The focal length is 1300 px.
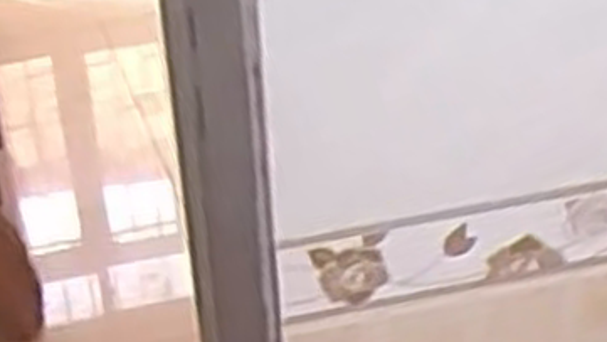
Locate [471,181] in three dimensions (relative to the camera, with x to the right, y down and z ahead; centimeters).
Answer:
(15.0, 0.9, 116.8)

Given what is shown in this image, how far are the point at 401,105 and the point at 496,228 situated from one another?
0.210 metres

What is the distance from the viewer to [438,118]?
3.676 ft

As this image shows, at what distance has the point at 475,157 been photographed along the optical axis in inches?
45.50

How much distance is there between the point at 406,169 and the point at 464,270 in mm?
218

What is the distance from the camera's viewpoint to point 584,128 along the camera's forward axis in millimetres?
1100

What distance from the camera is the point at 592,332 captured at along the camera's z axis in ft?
3.299

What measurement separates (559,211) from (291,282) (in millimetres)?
200

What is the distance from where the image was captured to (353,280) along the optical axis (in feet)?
3.064

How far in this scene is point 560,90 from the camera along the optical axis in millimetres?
1071

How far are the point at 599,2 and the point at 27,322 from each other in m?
1.809

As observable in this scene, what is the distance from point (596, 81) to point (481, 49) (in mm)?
97

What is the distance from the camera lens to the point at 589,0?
992 mm

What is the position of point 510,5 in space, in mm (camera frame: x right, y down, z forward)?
(155, -123, 997)

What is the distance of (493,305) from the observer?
974 millimetres

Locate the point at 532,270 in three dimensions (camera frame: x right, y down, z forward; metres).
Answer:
(0.168, 0.073, 0.963)

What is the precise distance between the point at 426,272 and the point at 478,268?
0.131ft

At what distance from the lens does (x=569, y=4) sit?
39.12 inches

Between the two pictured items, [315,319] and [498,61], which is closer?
[315,319]
